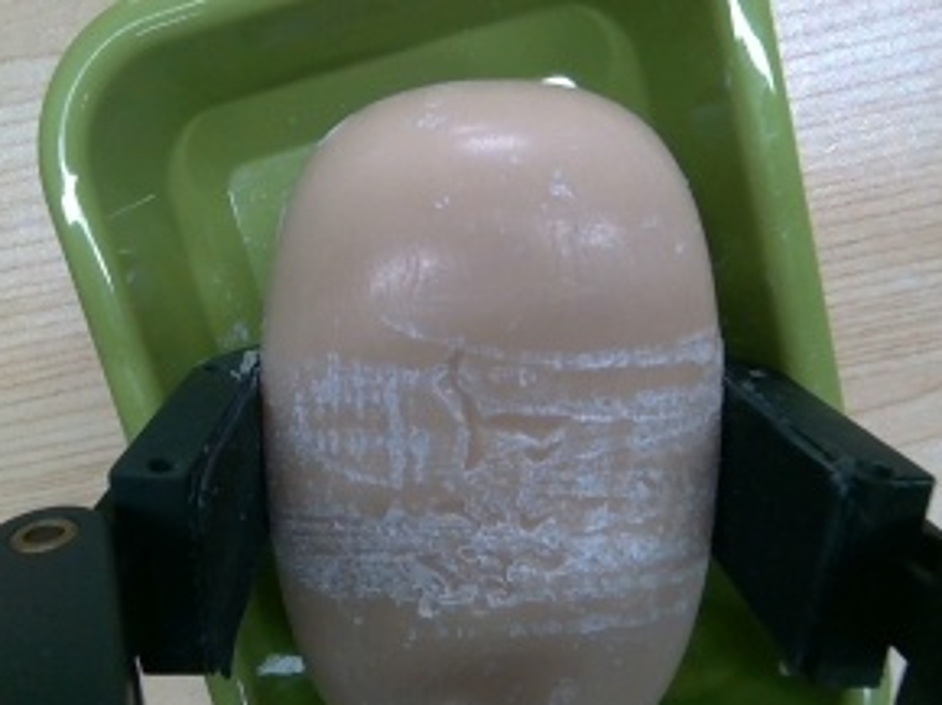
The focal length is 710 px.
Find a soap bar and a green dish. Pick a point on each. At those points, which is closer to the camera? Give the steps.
Soap bar: pixel (492, 349), depth ≈ 6.9 cm
Green dish: pixel (199, 92), depth ≈ 10.0 cm
Depths: 6.9 < 10.0
Closer: soap bar
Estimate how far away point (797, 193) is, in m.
0.08
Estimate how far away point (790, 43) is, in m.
0.12
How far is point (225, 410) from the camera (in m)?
0.08
